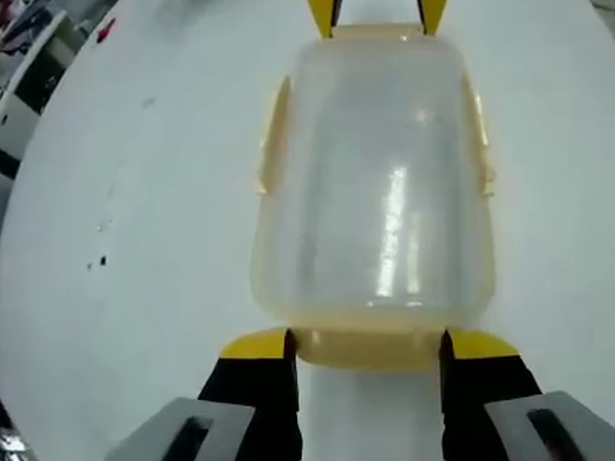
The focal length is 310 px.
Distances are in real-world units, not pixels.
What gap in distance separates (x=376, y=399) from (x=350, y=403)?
0.02 metres

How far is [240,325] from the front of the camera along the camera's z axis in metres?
0.23

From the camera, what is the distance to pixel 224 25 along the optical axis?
35.5cm

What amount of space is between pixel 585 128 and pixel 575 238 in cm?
10.6

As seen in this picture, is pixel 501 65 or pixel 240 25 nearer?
pixel 501 65

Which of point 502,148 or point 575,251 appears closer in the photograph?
point 575,251

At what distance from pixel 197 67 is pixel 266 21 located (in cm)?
10.6

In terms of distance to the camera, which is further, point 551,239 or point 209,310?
point 209,310

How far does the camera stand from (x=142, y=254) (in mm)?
276

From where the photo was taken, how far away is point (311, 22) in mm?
301

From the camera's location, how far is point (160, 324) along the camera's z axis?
249mm

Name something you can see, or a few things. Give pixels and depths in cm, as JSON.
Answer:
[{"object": "round white table", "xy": [142, 200], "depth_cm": 29.6}]

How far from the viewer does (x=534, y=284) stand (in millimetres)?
166

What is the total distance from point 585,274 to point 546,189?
0.242 ft

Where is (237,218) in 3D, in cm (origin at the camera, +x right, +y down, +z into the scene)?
(-5.9, -0.9, 25.1)

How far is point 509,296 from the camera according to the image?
6.71 inches

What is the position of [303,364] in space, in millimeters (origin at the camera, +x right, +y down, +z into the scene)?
(-6, 94, 203)

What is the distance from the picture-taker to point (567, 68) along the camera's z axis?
188 millimetres
